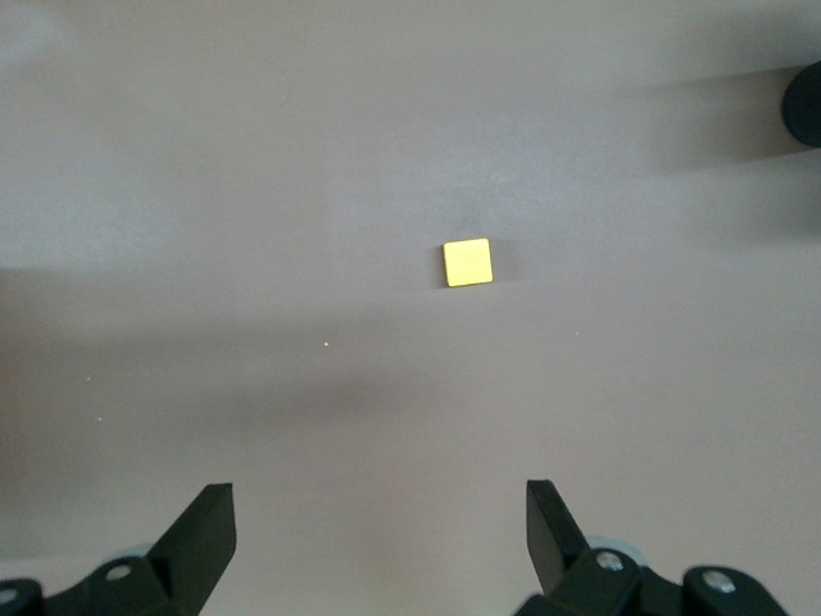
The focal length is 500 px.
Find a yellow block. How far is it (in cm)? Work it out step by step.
Position in the image: (467, 262)
Endpoints: (464, 239), (469, 285)
Apparent span = √((469 − 464)² + (285 − 239)²) = 46 px
True span ≈ 5.3 cm
Depth = focal length × true span ÷ apparent span = 500 × 5.3 ÷ 46 = 57.6 cm
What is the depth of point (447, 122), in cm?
58.4
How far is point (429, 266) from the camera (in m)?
0.606
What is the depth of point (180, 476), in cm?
64.7
